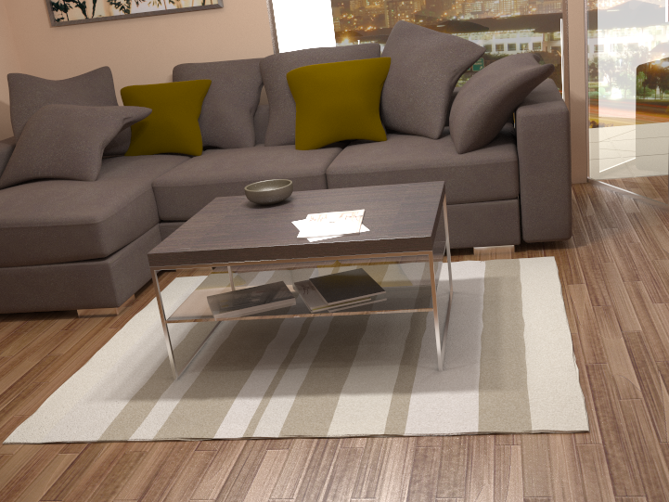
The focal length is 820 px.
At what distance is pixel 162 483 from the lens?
2.68 meters

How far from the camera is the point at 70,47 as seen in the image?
19.8ft

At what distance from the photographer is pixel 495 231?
4.39 metres

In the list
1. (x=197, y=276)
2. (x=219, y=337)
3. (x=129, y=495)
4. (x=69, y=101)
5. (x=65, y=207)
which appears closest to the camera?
(x=129, y=495)

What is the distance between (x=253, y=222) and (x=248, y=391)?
2.38 ft

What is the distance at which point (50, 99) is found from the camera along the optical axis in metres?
5.23

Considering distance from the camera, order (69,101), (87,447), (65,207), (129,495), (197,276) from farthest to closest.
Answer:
1. (69,101)
2. (197,276)
3. (65,207)
4. (87,447)
5. (129,495)

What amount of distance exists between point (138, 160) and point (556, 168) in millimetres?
2518

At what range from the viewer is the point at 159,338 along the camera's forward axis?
12.7 feet

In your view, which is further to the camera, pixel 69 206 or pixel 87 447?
pixel 69 206

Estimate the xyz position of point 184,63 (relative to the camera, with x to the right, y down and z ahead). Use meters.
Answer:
(-1.01, -1.26, 5.68)

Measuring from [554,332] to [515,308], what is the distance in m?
0.32

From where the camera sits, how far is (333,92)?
4.88 meters

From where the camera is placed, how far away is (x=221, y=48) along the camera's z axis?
5.83m

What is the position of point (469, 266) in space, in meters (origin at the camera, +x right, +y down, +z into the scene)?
(0.71, 0.08, 4.30)

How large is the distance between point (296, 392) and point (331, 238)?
1.99ft

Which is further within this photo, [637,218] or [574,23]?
[574,23]

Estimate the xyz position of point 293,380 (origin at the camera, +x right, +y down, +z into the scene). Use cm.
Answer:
(-16, 52, 326)

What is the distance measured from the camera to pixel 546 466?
2.48 meters

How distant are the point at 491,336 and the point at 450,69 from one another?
1.89m

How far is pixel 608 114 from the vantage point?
5.27 meters

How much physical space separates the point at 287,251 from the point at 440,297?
1.07 m

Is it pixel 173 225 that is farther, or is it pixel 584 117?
pixel 584 117
